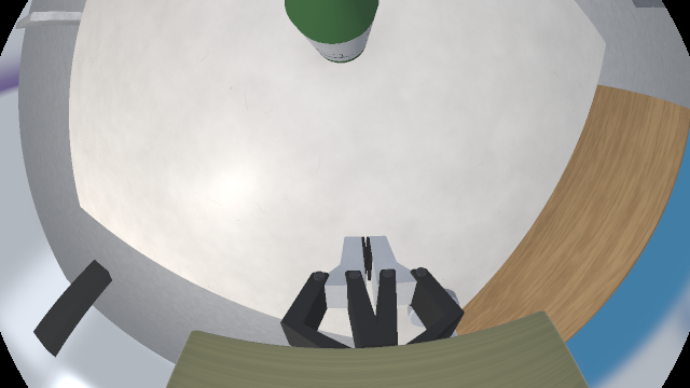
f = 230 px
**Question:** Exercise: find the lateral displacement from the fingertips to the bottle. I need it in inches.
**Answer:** Left 0.6 inches

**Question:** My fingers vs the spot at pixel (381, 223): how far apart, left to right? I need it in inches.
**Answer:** Right 1.3 inches

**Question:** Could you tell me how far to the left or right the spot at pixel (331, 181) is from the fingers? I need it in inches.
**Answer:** Left 1.0 inches

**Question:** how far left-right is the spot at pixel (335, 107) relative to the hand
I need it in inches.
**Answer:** Left 0.8 inches

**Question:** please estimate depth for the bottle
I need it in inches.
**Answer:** About 3.5 inches

